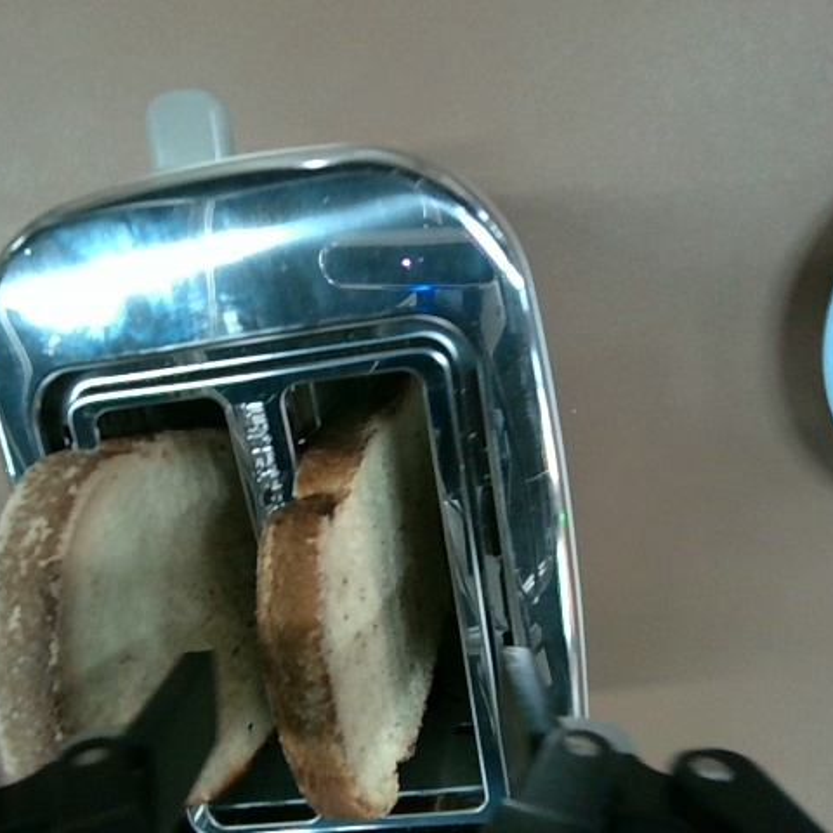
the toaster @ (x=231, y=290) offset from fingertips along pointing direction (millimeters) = 10
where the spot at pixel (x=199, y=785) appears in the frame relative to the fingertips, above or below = below
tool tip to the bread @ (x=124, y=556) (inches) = 2.5
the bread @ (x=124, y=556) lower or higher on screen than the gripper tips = higher
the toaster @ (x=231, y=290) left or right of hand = left
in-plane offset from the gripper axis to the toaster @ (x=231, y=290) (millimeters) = left: 31; up: 95
